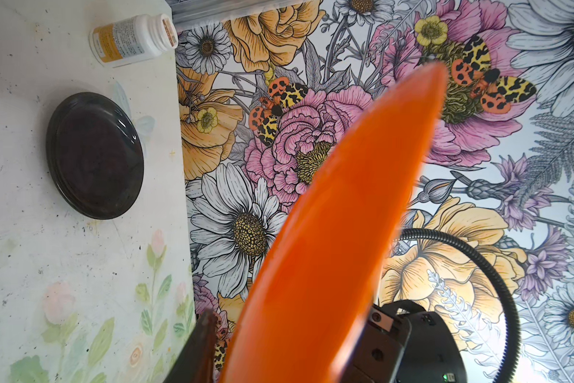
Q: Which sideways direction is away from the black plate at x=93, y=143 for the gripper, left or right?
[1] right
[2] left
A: [1]
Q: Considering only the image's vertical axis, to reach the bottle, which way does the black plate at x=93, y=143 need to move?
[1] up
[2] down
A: [1]
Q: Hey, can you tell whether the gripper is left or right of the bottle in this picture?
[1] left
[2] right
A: [2]
